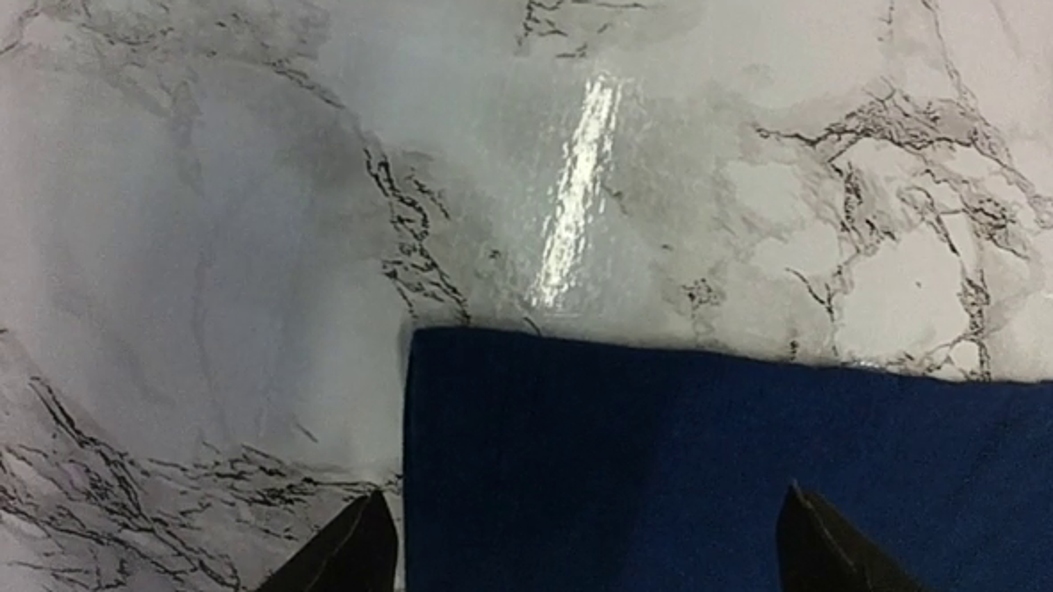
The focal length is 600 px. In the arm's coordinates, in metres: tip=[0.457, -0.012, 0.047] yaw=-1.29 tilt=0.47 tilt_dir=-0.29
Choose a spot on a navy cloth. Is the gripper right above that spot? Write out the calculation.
Navy cloth: at (595, 489)
Spot straight below the gripper: (542, 444)
Error right in the image ~ 0.012 m
Error up in the image ~ -0.013 m
Image right, in the arm's axes = (cos(yaw), sin(yaw)) = (cos(-1.29), sin(-1.29)) = (0.277, -0.961)
Image up, in the arm's axes = (-sin(yaw), cos(yaw)) = (0.961, 0.277)
Move = error right * image right + error up * image up = 0.012 * (0.277, -0.961) + (-0.013) * (0.961, 0.277) = (-0.009, -0.015) m
Goal = tip + move = (0.457, -0.012) + (-0.009, -0.015) = (0.448, -0.027) m
Length of the move = sqrt((-0.009)**2 + (-0.015)**2) = 0.017 m
Lined up (within 0.02 m)? 0.017 < 0.02, so yes
